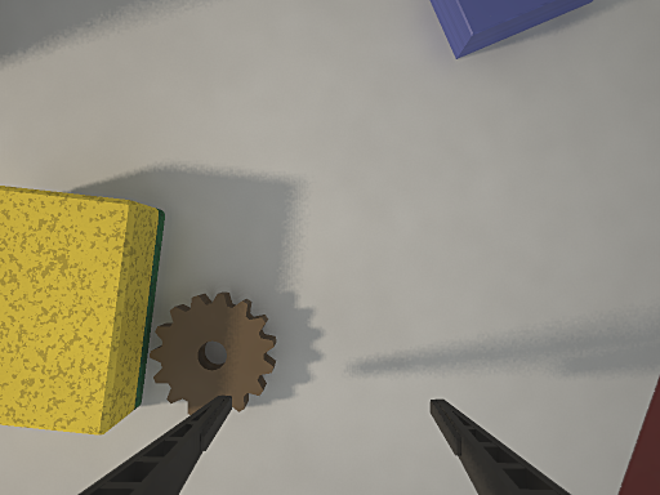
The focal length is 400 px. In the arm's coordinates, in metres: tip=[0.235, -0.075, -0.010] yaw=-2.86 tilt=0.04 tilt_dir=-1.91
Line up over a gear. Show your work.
Gear: at (192, 357)
Going straight down, the gripper lands at: (329, 383)
Offset right in the picture ~ -0.060 m
Offset up in the picture ~ 0.013 m
Picture right, in the arm's axes = (cos(yaw), sin(yaw)) = (cos(-2.86), sin(-2.86)) = (-0.961, -0.278)
Picture up, in the arm's axes = (-sin(yaw), cos(yaw)) = (0.278, -0.961)
Move = offset right * picture right + offset up * picture up = -0.060 * (-0.961, -0.278) + 0.013 * (0.278, -0.961) = (0.061, 0.004) m
New position = tip + move = (0.235, -0.075) + (0.061, 0.004) = (0.296, -0.071) m
Length of the move = sqrt(0.061**2 + 0.004**2) = 0.061 m
Already lined up (within 0.02 m)? 0.061 >= 0.02, so no
